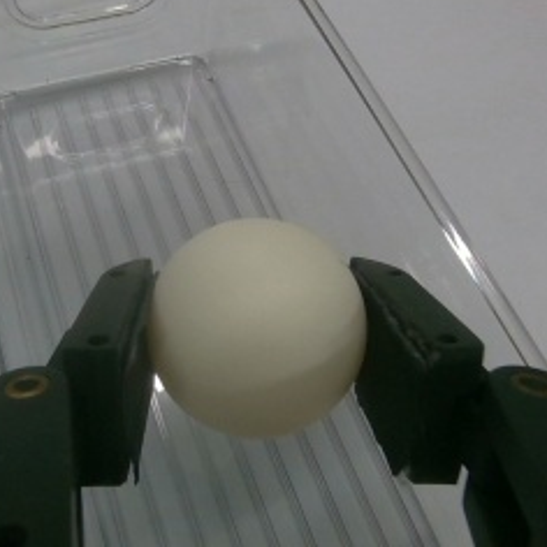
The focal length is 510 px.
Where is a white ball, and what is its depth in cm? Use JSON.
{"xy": [228, 360], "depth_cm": 8.0}
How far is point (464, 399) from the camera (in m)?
0.07
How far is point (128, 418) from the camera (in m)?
0.08
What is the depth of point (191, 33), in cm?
22.6
